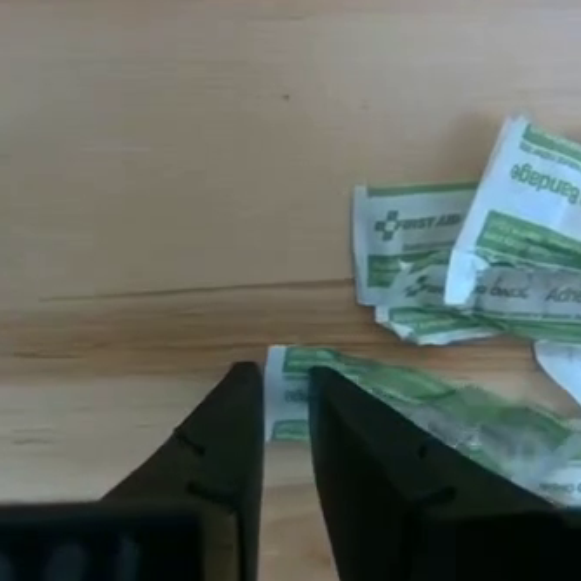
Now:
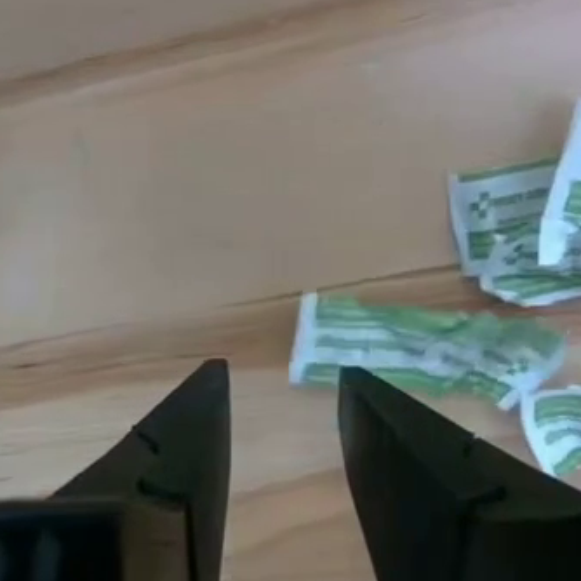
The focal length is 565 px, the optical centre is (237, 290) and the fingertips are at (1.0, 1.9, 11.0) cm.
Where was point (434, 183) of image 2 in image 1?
[337, 191]
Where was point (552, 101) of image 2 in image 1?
[475, 115]
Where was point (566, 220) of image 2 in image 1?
[477, 254]
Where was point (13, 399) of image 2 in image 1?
out of view
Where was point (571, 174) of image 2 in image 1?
[488, 204]
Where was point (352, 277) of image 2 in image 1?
[223, 282]
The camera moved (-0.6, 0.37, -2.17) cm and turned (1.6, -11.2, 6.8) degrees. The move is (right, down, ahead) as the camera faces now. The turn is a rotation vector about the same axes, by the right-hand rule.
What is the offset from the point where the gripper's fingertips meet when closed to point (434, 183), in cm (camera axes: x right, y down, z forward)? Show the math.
Same point in image 1: (337, 191)
Lens distortion: small
Corrected for the turn = (337, 191) rotated by (-1.6, 11.2, -6.8) degrees = (443, 184)
Parallax in x = 443 - 434 = 9 px, too small to triangulate
Estimated depth ≈ 11.2 cm
Right of the camera = (x - centre x) · depth / focal length = (434 - 237) · 11.2 / 565 = 3.9 cm
Down from the camera = (y - centre y) · depth / focal length = (183 - 290) · 11.2 / 565 = -2.1 cm
Offset = (right, down, depth) - fingertips = (3.9, -2.1, 11.2) - (1.0, 1.9, 11.0) = (2.9, -4.0, 0.2) cm
Between the fingers? no
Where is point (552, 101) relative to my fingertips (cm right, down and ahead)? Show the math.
Same point in image 1: (475, 115)
Lens distortion: small
Corrected for the turn = (475, 115) rotated by (-1.6, 11.2, -6.8) degrees = (590, 78)
Parallax in x = 590 - 552 = 38 px
Pixels from centre = 590 - 237 = 353 px
Depth = (focal length · move right - pixels from centre · move ahead) / parallax = (565 · (-0.6) - 353 · (-2.17)) / 38 = (-339 - (-766.01)) / 38 = 427.01 / 38 = 11.2 cm
Right of the camera = (x - centre x) · depth / focal length = (552 - 237) · 11.2 / 565 = 6.2 cm
Down from the camera = (y - centre y) · depth / focal length = (101 - 290) · 11.2 / 565 = -3.7 cm
Offset = (right, down, depth) - fingertips = (6.2, -3.7, 11.2) - (1.0, 1.9, 11.0) = (5.2, -5.6, 0.2) cm
Between the fingers? no
